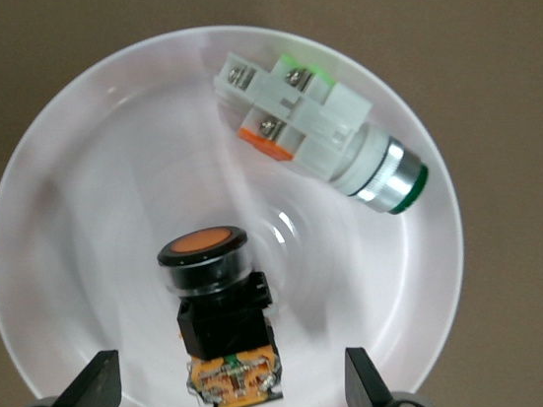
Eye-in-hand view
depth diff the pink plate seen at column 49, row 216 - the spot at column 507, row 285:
-3.3 centimetres
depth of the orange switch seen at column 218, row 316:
13.6 centimetres
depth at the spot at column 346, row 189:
14.0 centimetres
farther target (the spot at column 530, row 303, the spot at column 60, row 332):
the spot at column 530, row 303
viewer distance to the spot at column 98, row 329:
15.9 centimetres
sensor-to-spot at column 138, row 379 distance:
16.4 centimetres
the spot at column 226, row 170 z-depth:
15.6 centimetres
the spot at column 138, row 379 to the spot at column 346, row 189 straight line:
12.2 centimetres
